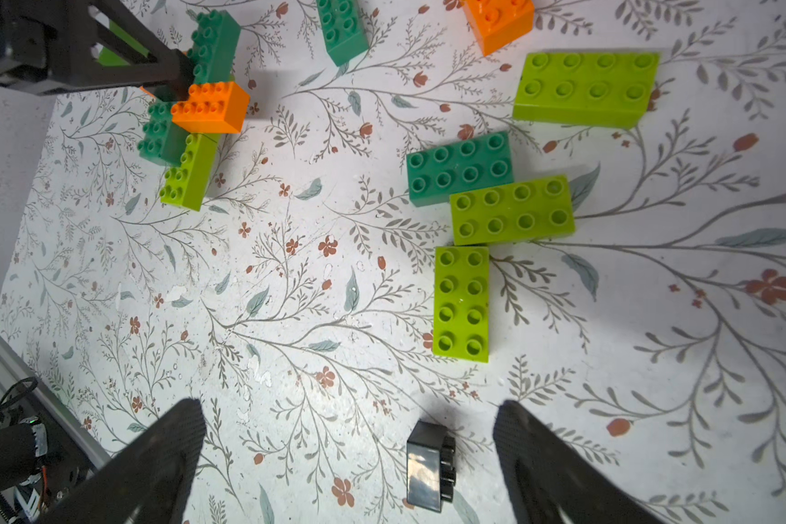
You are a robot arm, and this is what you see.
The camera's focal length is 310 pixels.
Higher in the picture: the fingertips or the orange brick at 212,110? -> the orange brick at 212,110
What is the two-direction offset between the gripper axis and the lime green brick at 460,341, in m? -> right by 0.065 / down by 0.042
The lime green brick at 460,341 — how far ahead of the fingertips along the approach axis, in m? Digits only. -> 0.078
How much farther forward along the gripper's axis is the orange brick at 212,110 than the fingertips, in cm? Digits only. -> 19.9
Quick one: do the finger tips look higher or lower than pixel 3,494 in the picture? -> higher
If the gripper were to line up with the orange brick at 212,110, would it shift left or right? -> left
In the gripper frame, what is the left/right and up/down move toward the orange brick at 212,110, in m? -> left by 0.112 / up by 0.069
